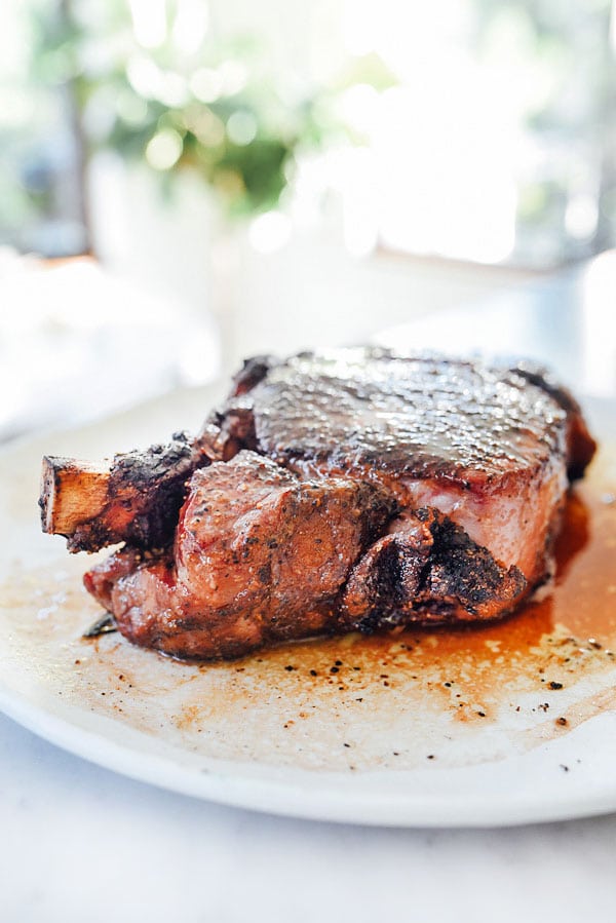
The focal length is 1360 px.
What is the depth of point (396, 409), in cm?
45.0
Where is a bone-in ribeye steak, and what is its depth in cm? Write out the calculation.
Position in the image: (337, 503)
Opposite edges: (74, 548), (591, 441)
Size in the image = sqrt((591 - 74)^2 + (548 - 441)^2) = 528 px
Actual size ≈ 16.0 cm
Depth = focal length * actual size / size in the image = 1360 * 16.0 / 528 = 41.2 cm
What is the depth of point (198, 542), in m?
0.39
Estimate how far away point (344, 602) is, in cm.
40.6
